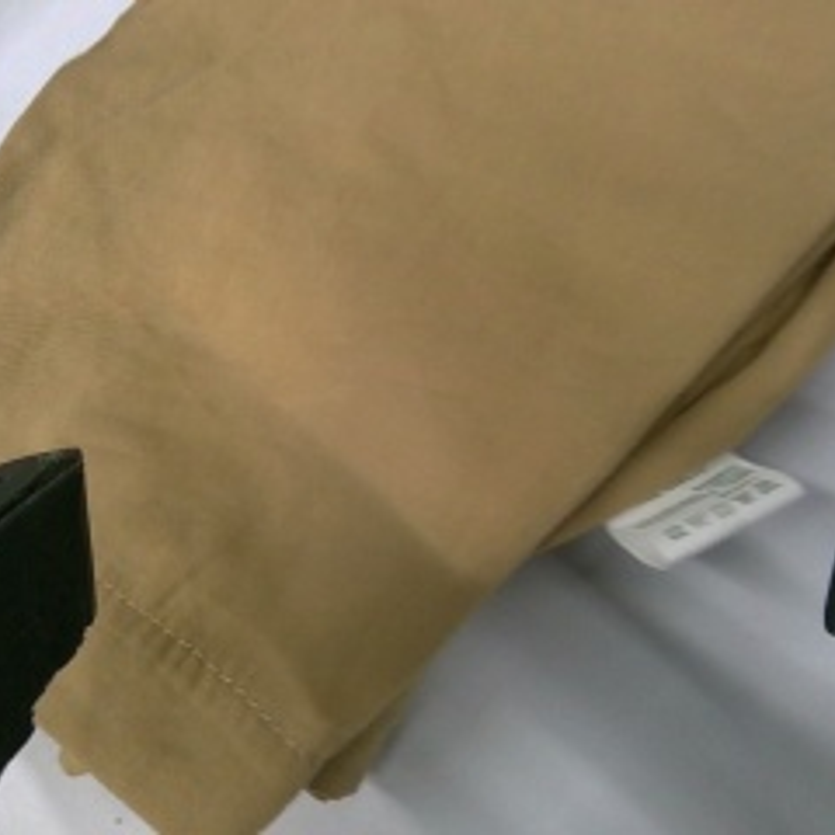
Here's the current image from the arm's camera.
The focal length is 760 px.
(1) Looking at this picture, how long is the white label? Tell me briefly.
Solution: 0.027 meters or so.
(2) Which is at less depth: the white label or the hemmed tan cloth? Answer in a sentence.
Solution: The white label is closer to the camera.
